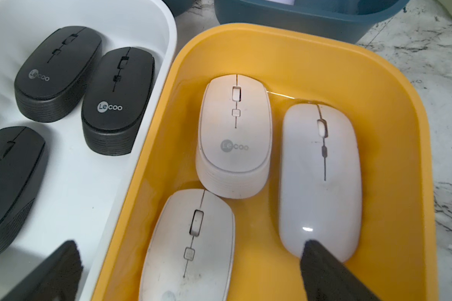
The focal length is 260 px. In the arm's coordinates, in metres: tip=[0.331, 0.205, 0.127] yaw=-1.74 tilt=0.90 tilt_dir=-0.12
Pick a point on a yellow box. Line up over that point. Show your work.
Yellow box: at (304, 67)
Spot straight below the gripper: (202, 252)
Offset right in the picture: about 0.082 m
Offset up in the picture: about 0.122 m
Picture right, in the arm's axes = (cos(yaw), sin(yaw)) = (cos(-1.74), sin(-1.74)) = (-0.168, -0.986)
Picture up, in the arm's axes = (-sin(yaw), cos(yaw)) = (0.986, -0.168)
Move = offset right * picture right + offset up * picture up = 0.082 * (-0.168, -0.986) + 0.122 * (0.986, -0.168) = (0.107, -0.101) m
Target = tip + move = (0.331, 0.205) + (0.107, -0.101) = (0.438, 0.104) m
Length of the move = sqrt(0.107^2 + (-0.101)^2) = 0.147 m
Lined up to begin with (within 0.02 m)? 0.147 >= 0.02, so no
